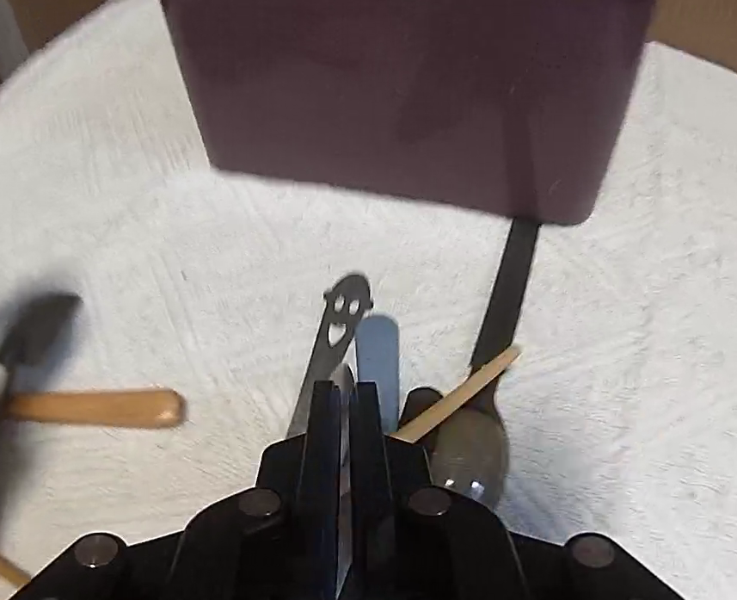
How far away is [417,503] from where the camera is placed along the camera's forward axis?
0.081 meters

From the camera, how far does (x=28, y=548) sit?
0.136 meters

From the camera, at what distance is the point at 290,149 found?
21.3 centimetres

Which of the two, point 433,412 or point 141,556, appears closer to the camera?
point 141,556

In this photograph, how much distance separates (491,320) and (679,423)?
0.078 m

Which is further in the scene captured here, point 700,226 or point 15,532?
point 700,226

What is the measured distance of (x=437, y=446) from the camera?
147 mm

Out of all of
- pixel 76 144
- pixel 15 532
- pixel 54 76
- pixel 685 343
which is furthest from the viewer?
pixel 54 76

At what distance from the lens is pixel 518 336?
0.180m

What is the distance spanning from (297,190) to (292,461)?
153 millimetres

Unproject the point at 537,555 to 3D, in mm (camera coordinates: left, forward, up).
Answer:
(-27, 75, -41)

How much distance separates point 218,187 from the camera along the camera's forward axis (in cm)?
23.0

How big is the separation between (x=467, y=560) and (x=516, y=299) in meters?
0.130

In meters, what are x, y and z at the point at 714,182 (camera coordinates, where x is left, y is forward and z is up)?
(-0.176, 0.222, 0.055)

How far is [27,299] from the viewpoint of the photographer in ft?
0.644

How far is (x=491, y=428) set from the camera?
151 mm

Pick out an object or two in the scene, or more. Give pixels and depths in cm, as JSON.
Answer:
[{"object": "chopstick", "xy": [460, 393], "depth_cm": 15.4}, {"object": "dark shovel-shaped spoon", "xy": [39, 320], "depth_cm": 18.9}, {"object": "metal spoon", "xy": [473, 449], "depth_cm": 14.6}, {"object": "wooden spoon", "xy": [73, 406], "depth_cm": 16.4}, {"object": "black handle", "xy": [507, 294], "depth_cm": 19.0}, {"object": "dark purple organizer bin", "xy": [408, 62], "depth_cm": 16.6}]

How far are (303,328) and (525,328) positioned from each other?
0.257 feet
